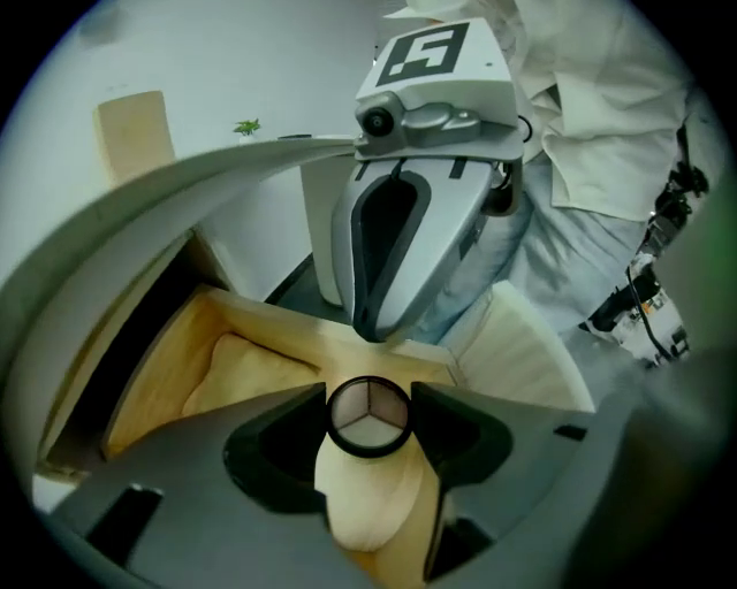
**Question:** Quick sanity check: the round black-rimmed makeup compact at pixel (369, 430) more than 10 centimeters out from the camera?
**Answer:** No

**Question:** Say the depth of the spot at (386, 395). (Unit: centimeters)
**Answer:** I'd estimate 6.9 centimeters.

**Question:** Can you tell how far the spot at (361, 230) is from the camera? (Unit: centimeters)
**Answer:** Roughly 10.6 centimeters.

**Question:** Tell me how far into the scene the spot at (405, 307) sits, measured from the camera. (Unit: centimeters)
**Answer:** Roughly 8.8 centimeters.

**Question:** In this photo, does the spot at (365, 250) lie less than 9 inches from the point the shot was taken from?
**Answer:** Yes

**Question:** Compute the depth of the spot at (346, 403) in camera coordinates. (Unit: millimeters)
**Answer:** I'd estimate 66 millimeters.

